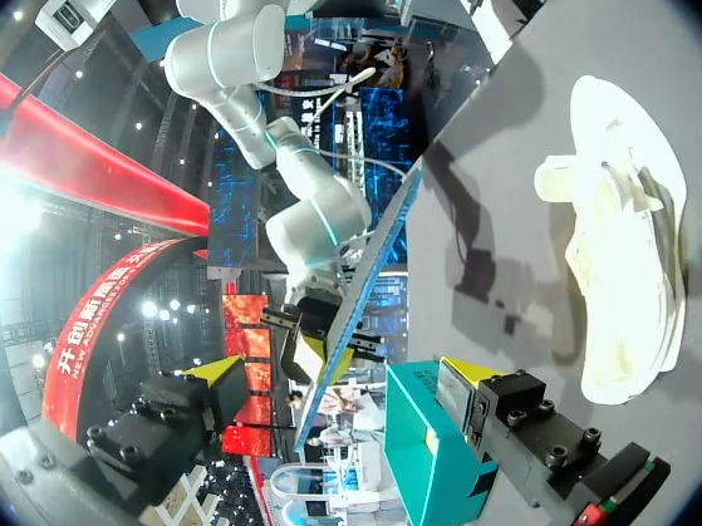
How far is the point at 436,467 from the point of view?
1.015 ft

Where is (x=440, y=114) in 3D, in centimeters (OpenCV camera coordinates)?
(77.0, -129.3, 196.4)

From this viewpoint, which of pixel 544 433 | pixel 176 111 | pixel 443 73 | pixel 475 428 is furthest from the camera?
pixel 176 111

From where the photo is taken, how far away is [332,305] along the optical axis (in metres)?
0.303

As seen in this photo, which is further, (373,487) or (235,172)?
(373,487)

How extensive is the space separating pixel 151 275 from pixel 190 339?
1.601 m

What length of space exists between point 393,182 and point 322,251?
7.341 feet

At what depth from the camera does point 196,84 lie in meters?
0.280

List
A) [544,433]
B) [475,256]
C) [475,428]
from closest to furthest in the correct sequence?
1. [544,433]
2. [475,428]
3. [475,256]

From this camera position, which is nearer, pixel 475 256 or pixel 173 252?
pixel 475 256

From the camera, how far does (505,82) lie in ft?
1.040

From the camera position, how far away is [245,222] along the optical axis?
7.934ft

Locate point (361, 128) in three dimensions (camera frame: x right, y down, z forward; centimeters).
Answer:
(9.9, -137.6, 247.9)

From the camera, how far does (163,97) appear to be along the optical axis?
3.145 metres

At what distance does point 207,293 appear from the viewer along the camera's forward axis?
4817mm

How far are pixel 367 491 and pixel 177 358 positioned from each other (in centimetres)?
459.7

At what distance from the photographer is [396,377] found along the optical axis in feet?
1.941

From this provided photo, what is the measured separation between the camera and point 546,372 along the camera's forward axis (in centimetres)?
27.3

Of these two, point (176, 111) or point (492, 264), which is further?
point (176, 111)

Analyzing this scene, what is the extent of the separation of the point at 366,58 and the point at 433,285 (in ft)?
11.586

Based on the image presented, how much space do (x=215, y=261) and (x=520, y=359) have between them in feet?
8.517

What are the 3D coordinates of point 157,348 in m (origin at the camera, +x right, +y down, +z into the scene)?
(-3.472, 1.511, 3.657)

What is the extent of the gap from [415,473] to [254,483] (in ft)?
21.277
